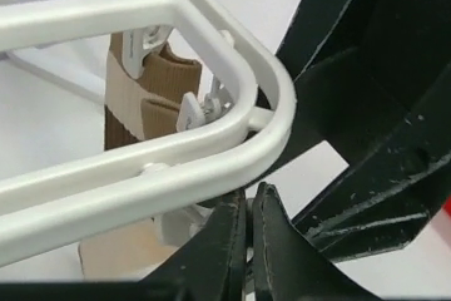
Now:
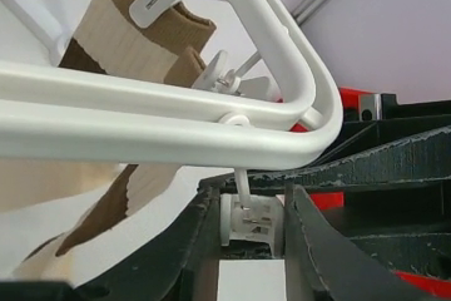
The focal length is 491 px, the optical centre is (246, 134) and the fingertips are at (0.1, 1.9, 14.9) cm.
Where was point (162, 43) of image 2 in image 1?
[157, 91]
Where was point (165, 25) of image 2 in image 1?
[153, 72]
